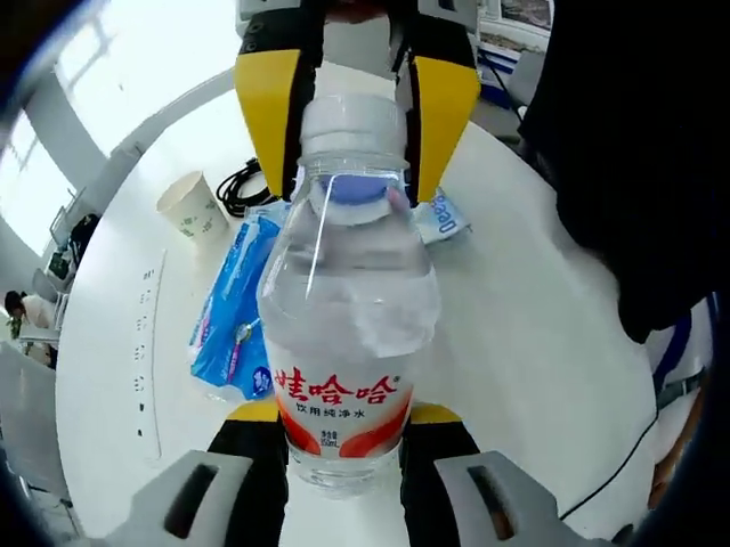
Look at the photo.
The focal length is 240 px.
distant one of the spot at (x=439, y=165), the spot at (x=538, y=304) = The spot at (x=538, y=304)
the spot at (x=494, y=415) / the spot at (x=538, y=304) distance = 4.0 inches
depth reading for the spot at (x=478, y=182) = 9.5 inches
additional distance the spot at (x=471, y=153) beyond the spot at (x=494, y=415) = 4.9 inches
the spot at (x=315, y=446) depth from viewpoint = 2.7 inches
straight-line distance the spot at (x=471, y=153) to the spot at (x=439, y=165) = 11.1 inches
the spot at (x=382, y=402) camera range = 2.5 inches
